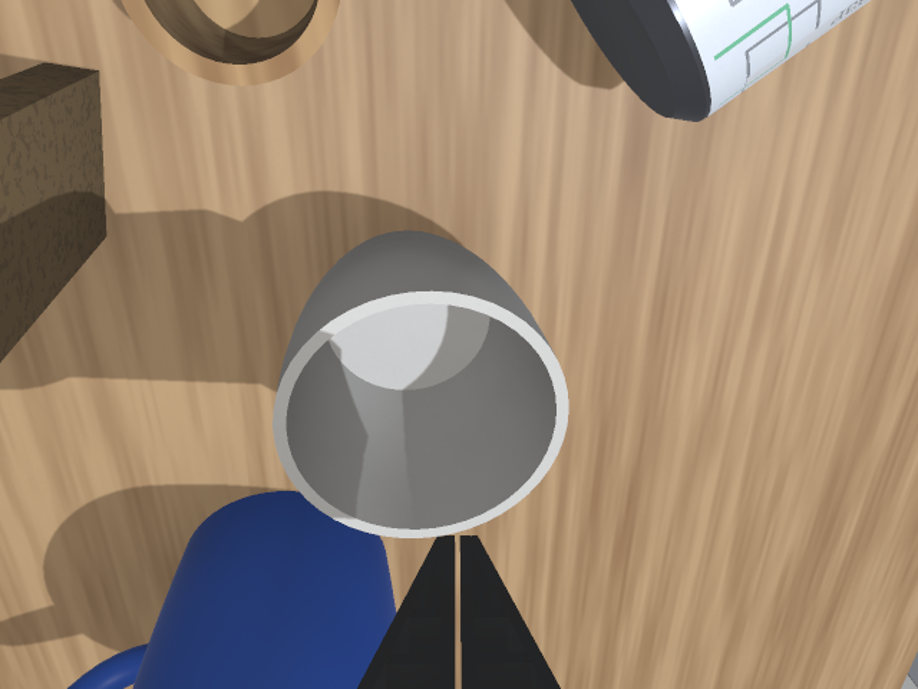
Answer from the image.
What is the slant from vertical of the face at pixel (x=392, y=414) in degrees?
12

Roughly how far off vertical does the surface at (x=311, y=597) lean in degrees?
3

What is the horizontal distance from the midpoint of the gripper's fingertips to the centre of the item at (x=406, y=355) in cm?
1.8

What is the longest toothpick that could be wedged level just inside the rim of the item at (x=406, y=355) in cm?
5.5

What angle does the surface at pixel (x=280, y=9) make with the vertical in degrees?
90

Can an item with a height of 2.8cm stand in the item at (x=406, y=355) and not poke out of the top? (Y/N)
Y

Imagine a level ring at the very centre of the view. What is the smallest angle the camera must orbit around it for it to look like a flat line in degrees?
61

